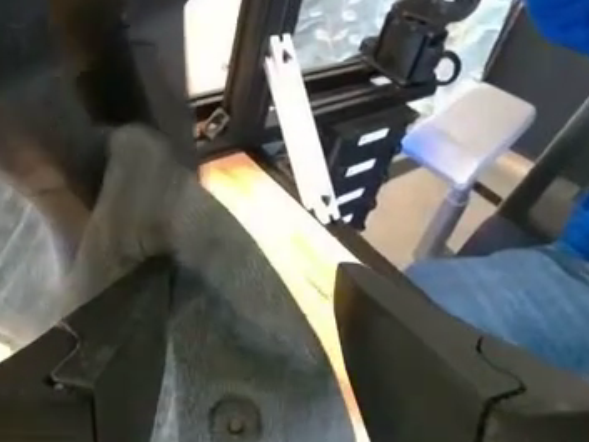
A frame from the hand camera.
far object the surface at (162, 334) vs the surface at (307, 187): The surface at (307, 187).
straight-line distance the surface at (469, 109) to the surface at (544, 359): 32.6cm.
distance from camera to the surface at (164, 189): 10.7cm.
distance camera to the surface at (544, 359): 63.3cm.
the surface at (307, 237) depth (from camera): 42.7cm.
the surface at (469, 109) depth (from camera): 75.9cm.
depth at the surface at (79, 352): 6.4cm.
